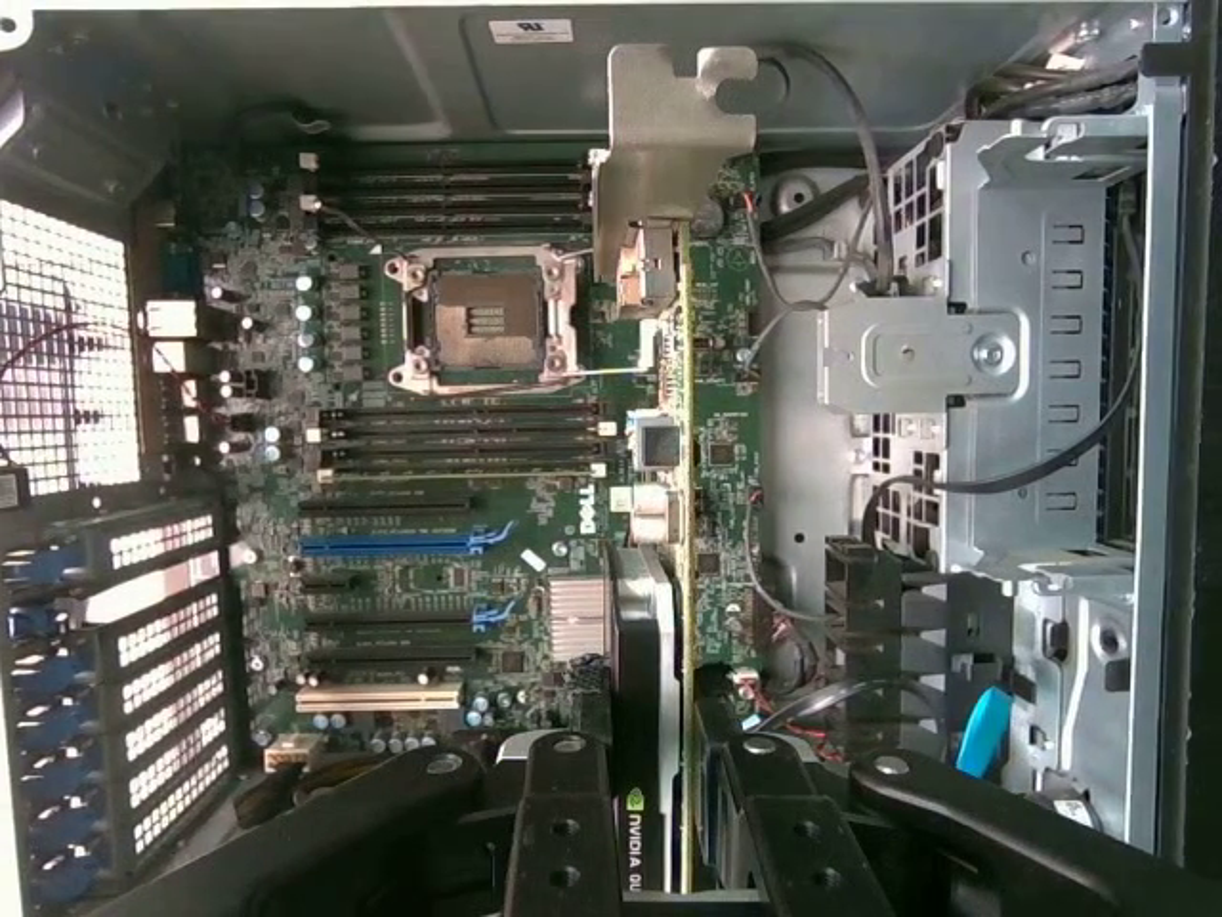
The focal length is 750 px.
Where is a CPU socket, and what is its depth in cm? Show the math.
Position in the image: (485, 323)
Edges: (403, 320), (569, 320)
Apparent size = 569 - 403 = 166 px
Physical size ~ 8.6 cm
Depth = focal length * physical size / apparent size = 750 * 8.6 / 166 = 38.9 cm
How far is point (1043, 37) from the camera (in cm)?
29.1
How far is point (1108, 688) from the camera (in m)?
0.267
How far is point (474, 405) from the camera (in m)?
0.394
